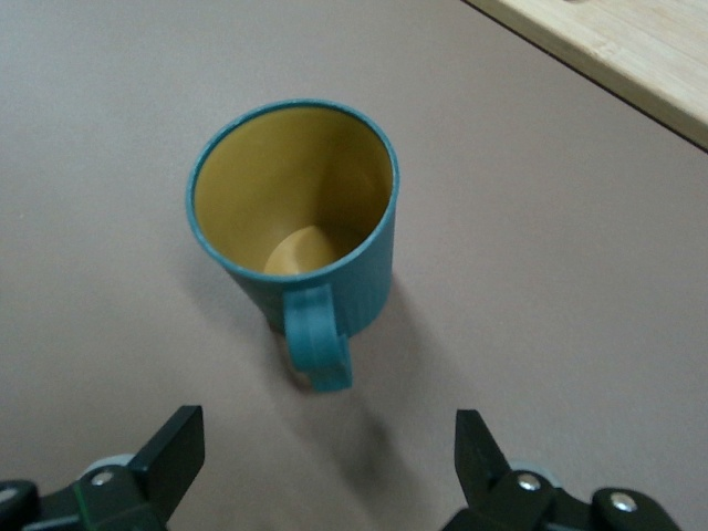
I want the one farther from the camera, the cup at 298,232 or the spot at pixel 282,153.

The cup at 298,232

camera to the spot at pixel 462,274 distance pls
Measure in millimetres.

245 mm

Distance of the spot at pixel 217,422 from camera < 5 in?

No

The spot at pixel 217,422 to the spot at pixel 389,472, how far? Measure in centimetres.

9.1 cm

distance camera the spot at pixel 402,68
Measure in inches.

12.5 in

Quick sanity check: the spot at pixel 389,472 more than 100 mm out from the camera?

Yes

